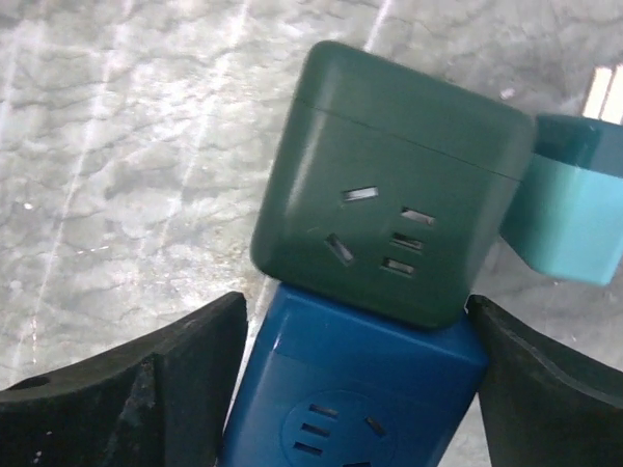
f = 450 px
closest to fingertips? the green cube adapter at (586, 189) / the blue cube adapter at (359, 384)
a: the green cube adapter
b: the blue cube adapter
-> b: the blue cube adapter
how far is the hand from the green socket cube at (402, 158) at the finger tips
a: 0.06 m
b: 0.11 m
-> a: 0.06 m
